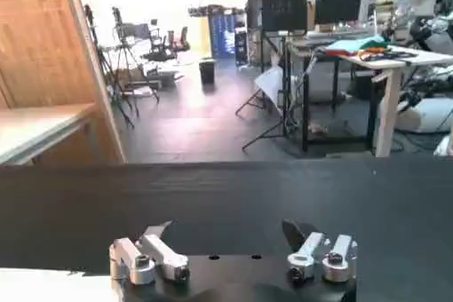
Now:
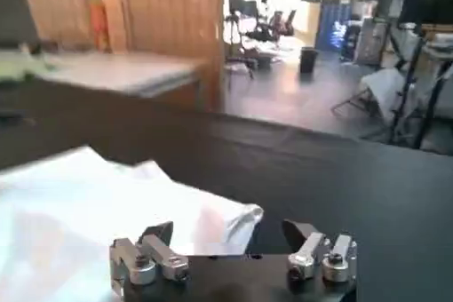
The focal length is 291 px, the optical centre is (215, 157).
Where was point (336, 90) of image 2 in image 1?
[236, 94]
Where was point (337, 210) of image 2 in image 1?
[178, 237]
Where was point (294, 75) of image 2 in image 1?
[198, 88]
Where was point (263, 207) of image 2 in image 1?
hidden
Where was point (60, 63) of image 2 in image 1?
out of view
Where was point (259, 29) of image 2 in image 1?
[156, 50]
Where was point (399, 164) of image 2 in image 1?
[235, 179]
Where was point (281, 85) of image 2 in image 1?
[187, 100]
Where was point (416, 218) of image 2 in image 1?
[235, 226]
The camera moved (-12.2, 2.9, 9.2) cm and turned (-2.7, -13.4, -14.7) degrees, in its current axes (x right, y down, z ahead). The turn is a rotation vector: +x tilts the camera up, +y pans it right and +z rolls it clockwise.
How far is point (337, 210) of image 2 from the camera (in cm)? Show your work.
In image 1: (178, 237)
Lens distortion: small
Without the rotation = (178, 237) rotated by (2.7, 13.4, 14.7) degrees = (229, 219)
Disparity in x = 229 − 337 = -108 px
Pixels from centre = 229 − 215 = 14 px
Depth = (focal length × move right − pixels from centre × move ahead) ÷ disparity = (291 × (-12.2) − 14 × 9.2) ÷ (-108) = (-3550.2 − 128.8) ÷ (-108) = -3679 ÷ (-108) = 34.1 cm
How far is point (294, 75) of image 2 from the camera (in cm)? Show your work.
In image 1: (198, 88)
Lens distortion: small
Without the rotation = (198, 88) rotated by (2.7, 13.4, 14.7) degrees = (287, 79)
Disparity in x = 287 − 294 = -7 px, too small to triangulate
Depth ≈ 500.1 cm
